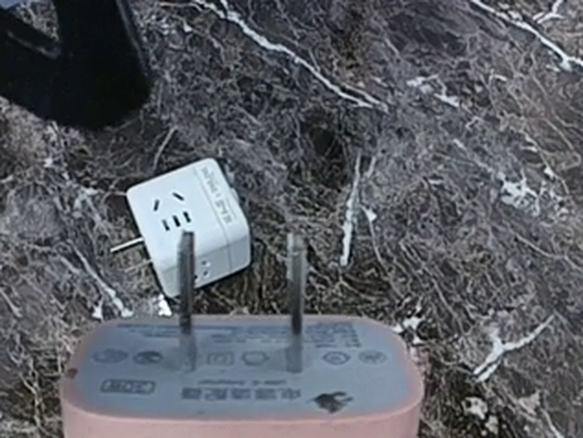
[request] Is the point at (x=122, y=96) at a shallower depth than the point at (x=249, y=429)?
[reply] no
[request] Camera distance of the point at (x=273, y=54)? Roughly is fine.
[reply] 49 cm
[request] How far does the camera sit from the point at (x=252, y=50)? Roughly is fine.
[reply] 49 cm
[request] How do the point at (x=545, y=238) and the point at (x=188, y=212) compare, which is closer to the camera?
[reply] the point at (x=188, y=212)
